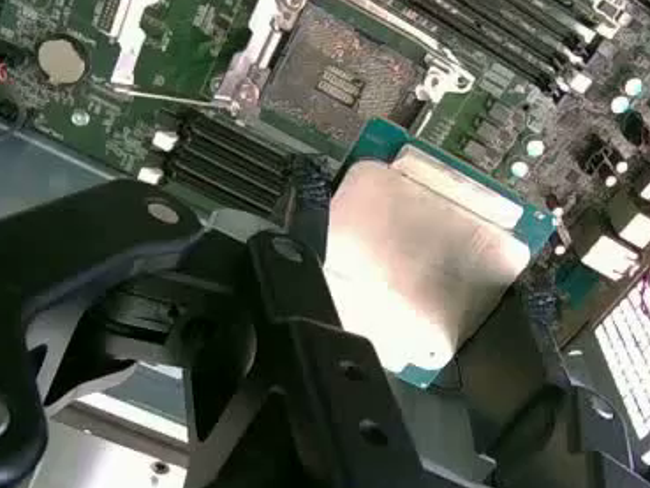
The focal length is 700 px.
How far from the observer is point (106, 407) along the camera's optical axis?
22.9 centimetres

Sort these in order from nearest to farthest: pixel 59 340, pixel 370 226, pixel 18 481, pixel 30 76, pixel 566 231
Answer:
pixel 18 481 → pixel 59 340 → pixel 370 226 → pixel 30 76 → pixel 566 231

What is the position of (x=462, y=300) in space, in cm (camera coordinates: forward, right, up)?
(14.9, 2.9, -1.2)

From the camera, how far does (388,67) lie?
1.033ft

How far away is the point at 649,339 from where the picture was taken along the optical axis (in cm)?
29.9

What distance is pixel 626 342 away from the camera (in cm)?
31.2

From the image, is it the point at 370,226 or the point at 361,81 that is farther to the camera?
the point at 361,81

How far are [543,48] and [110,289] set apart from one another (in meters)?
0.260

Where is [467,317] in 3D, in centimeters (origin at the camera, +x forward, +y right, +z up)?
(15.0, 3.1, -1.6)

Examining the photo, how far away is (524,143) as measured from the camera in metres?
0.329

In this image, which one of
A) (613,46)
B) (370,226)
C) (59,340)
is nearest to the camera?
(59,340)

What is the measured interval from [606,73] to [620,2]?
0.097 feet

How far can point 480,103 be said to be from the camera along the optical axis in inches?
12.70

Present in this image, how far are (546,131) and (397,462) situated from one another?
281mm

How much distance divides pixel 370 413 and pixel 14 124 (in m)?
0.296

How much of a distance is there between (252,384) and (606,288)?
29.2cm

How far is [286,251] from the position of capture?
0.365ft

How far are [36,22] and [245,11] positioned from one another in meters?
0.092

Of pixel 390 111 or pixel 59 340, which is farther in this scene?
pixel 390 111

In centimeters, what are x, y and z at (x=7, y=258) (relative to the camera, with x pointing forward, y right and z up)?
(8.4, -3.8, -0.2)

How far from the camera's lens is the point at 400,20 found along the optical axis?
30.6cm

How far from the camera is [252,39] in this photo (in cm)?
30.6

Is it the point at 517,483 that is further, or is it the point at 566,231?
the point at 566,231
